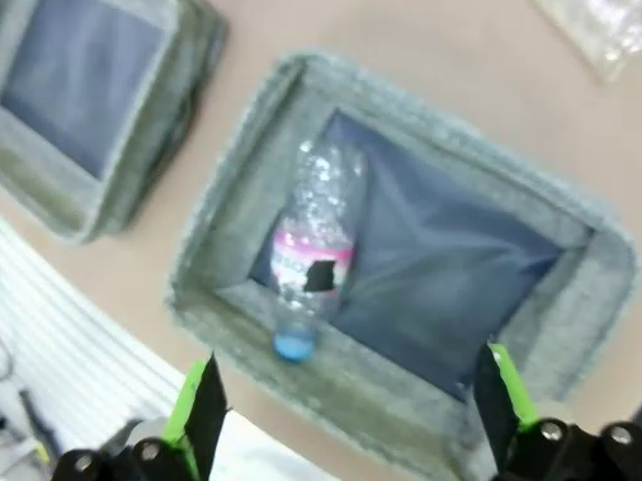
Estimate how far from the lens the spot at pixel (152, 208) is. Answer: 40.9 centimetres
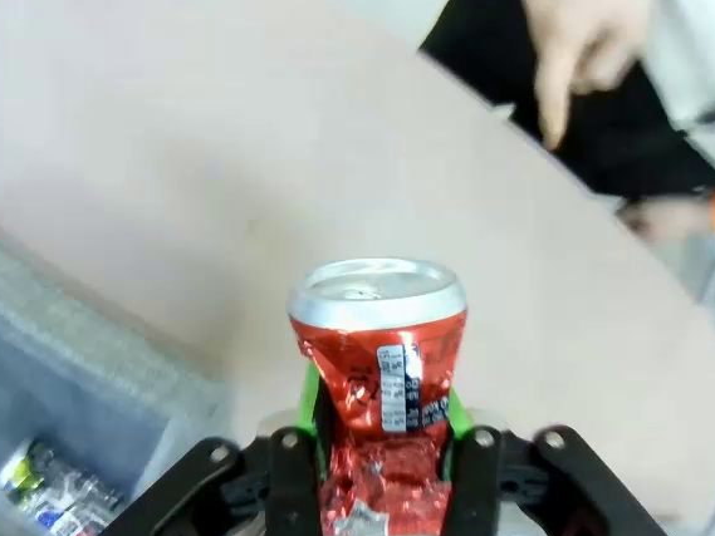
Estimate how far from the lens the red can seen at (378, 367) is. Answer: 10.7 centimetres
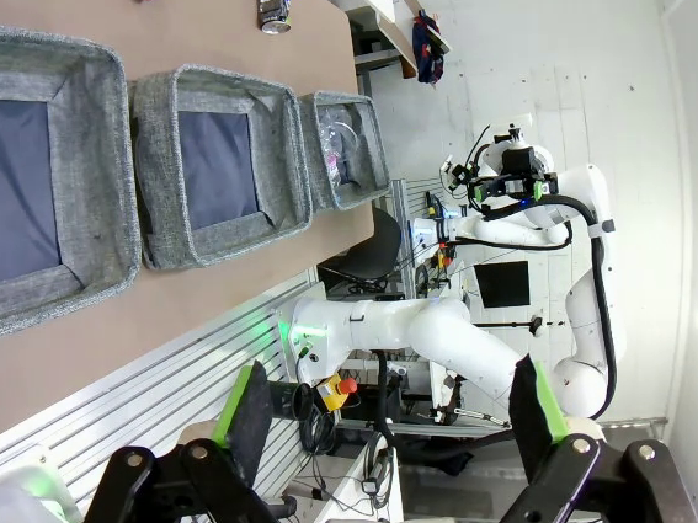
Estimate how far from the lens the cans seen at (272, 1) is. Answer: 67.6 centimetres
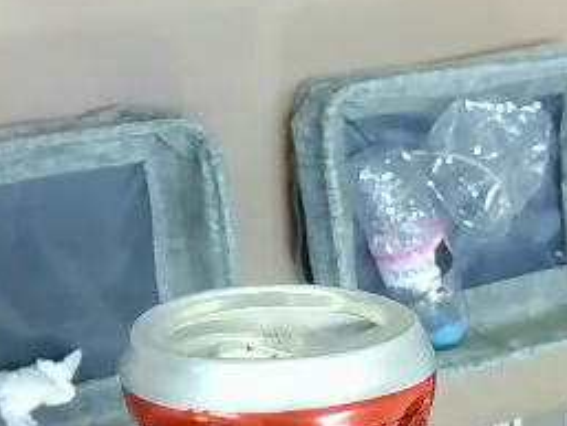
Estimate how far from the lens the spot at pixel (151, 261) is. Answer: 56.9 centimetres
